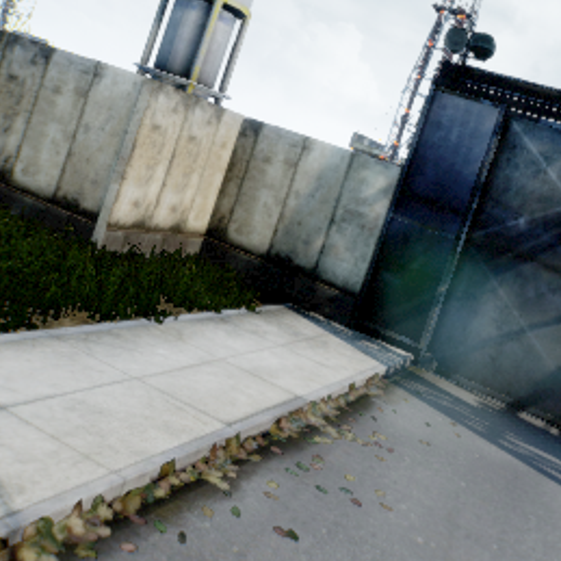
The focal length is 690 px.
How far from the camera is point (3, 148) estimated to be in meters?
15.0

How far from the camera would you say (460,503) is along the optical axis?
8482 millimetres

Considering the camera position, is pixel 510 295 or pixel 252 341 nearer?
pixel 252 341

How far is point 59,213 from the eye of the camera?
14.2 m

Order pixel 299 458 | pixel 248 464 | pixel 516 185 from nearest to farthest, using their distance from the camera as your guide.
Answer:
pixel 248 464
pixel 299 458
pixel 516 185

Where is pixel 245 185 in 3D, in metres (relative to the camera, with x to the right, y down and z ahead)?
(-0.72, -2.26, 16.18)

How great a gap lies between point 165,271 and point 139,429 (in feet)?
23.8

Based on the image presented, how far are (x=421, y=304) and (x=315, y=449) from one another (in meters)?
6.25

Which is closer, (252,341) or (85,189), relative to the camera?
(252,341)

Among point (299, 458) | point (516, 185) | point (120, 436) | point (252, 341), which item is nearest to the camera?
point (120, 436)

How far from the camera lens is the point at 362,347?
45.0 ft

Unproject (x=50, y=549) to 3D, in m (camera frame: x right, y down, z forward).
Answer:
(-1.62, 1.92, 5.65)

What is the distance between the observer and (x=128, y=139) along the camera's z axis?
44.3ft

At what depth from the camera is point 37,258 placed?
1149 centimetres

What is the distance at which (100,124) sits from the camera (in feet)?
45.4

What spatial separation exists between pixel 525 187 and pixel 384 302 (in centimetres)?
380

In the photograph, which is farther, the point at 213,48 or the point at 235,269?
the point at 213,48

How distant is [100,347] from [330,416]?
3221 millimetres

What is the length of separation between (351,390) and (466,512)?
3.32m

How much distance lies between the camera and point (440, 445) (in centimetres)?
1027

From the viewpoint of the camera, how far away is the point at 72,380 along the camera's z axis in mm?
8182

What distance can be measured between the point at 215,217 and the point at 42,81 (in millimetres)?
4657

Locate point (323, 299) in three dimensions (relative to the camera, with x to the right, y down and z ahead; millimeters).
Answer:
(1022, 369, 15288)
